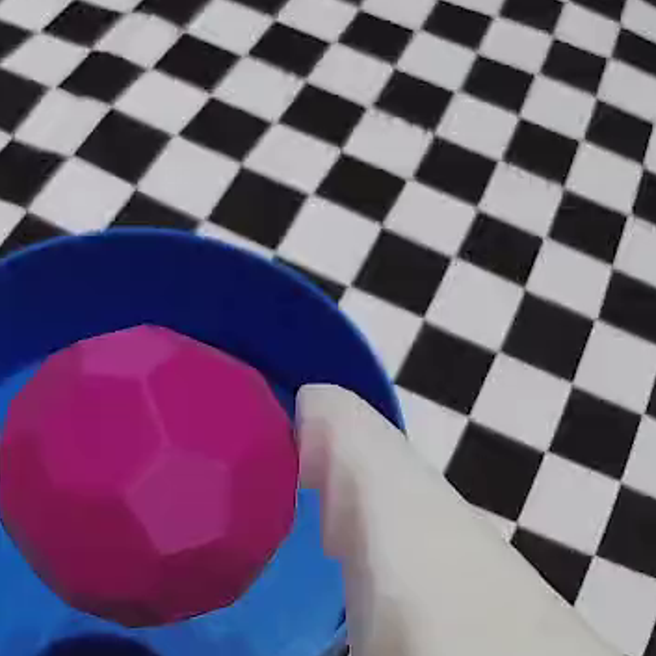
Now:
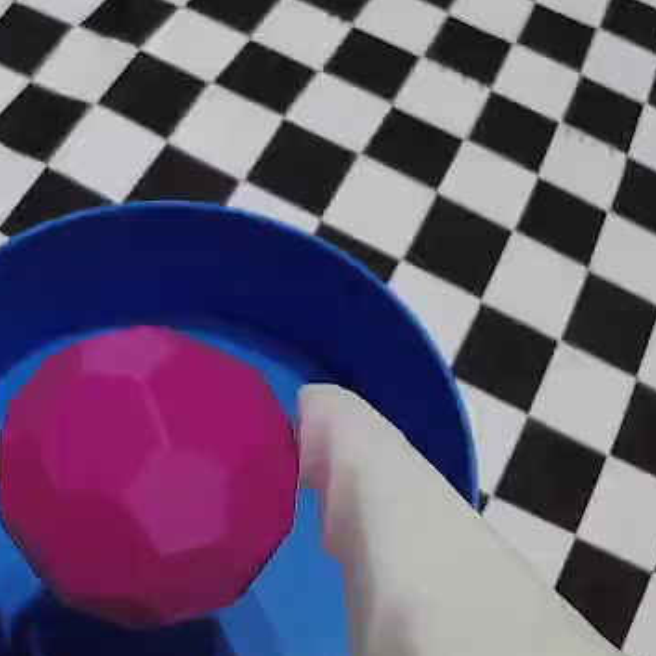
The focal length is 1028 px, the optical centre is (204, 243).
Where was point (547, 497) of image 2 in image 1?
[488, 490]
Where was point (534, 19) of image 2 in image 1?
[476, 69]
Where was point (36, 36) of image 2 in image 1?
[17, 97]
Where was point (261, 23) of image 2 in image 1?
[221, 81]
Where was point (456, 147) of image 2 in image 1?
[400, 186]
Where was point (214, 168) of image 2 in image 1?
[178, 210]
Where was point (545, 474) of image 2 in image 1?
[486, 470]
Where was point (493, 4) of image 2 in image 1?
[437, 57]
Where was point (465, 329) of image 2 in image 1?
[409, 345]
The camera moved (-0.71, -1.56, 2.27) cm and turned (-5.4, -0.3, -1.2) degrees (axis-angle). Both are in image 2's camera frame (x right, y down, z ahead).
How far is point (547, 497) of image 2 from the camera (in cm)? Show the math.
Match in image 1: (488, 490)
Lens distortion: too large to triangulate
Depth ≈ 19.4 cm
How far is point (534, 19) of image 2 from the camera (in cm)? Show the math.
Match in image 1: (476, 69)
Lens distortion: too large to triangulate
Depth ≈ 26.6 cm
